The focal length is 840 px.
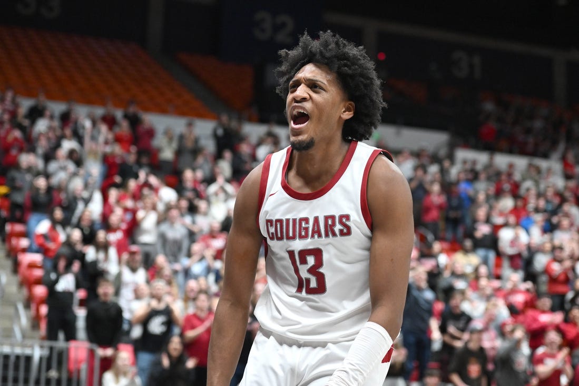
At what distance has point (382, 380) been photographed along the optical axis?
3.45 meters

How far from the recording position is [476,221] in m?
16.7

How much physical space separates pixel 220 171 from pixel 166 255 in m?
3.62

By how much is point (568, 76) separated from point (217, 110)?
13.9 m

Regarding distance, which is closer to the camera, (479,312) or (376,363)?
(376,363)

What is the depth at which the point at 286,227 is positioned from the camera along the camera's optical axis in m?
3.55

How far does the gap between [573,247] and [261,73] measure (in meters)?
10.6

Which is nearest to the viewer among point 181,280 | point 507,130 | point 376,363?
point 376,363

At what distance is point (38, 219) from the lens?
40.5ft

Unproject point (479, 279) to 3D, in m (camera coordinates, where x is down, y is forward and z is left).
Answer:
(1.37, 13.36, -3.02)

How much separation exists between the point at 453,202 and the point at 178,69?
10657 millimetres

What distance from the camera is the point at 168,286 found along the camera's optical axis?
1077 cm

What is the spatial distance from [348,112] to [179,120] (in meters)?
16.3

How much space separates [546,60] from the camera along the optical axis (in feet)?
97.6

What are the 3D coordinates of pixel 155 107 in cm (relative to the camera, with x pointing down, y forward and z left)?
(-207, 2038, 325)

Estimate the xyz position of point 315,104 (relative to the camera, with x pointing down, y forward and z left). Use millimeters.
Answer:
(-373, 3520, -108)

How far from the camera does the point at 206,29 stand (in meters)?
25.2

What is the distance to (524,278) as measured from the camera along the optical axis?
605 inches

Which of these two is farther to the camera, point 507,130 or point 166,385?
point 507,130

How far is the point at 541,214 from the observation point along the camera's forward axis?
1748cm

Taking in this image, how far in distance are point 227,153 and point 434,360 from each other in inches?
266

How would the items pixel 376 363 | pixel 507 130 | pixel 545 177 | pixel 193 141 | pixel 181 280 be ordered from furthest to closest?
pixel 507 130 > pixel 545 177 > pixel 193 141 > pixel 181 280 > pixel 376 363

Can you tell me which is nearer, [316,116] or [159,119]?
[316,116]
